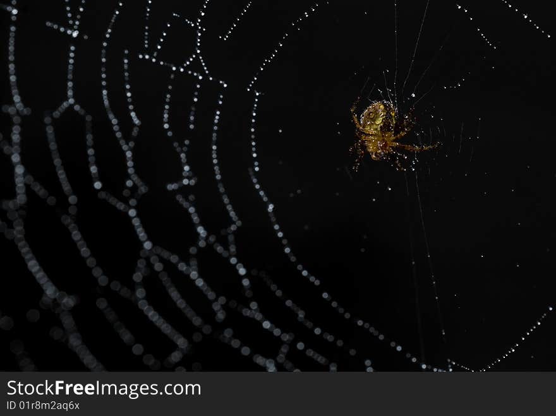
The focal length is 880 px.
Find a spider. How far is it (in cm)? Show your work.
Position in the image: (383, 132)
Edges: (351, 114), (429, 149)
Apparent size = √((429 − 351)² + (149 − 114)²) = 85 px
Actual size ≈ 1.2 cm
Depth = focal length × actual size / apparent size = 880 × 1.2 / 85 = 12.4 cm
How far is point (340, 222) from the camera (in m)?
0.132
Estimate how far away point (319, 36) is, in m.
0.121
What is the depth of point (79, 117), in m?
0.113
